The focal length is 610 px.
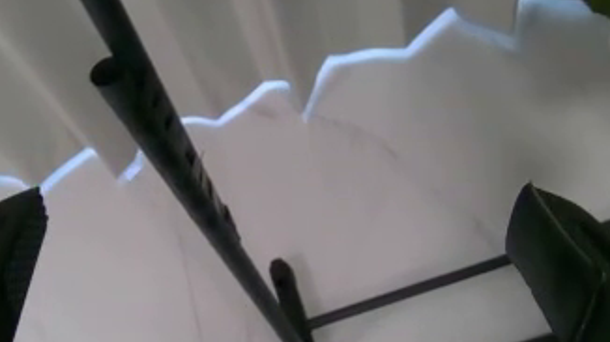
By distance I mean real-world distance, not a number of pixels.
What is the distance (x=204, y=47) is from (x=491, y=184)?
1.916ft

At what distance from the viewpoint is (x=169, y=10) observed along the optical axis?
3.521 feet

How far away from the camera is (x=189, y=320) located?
1076mm

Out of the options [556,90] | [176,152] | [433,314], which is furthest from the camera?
[556,90]

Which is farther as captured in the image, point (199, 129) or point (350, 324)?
point (199, 129)

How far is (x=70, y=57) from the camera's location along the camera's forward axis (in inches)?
42.39

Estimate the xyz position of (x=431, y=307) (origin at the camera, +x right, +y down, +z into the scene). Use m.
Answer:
(0.206, 0.228, 1.023)

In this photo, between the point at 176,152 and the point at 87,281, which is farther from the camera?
the point at 87,281

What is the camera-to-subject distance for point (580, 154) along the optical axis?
1.131 m

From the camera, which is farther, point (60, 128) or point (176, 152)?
point (60, 128)

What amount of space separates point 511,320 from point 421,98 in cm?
47.2

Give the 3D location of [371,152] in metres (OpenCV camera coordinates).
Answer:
(0.124, -0.033, 1.207)

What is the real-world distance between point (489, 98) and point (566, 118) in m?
0.138

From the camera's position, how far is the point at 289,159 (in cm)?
122.8

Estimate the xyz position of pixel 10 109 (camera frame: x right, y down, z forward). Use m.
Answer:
(-0.574, -0.122, 1.136)

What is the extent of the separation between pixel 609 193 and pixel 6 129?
111.6 centimetres

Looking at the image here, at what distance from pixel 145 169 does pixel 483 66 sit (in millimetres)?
715

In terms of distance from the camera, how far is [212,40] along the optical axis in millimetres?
1170

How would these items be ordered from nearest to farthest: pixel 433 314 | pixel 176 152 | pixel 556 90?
pixel 176 152, pixel 433 314, pixel 556 90

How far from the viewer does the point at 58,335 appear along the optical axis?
110.0 cm

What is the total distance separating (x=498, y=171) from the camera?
1.141m

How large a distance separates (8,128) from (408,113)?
79.8cm

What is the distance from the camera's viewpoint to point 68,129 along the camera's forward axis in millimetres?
1244
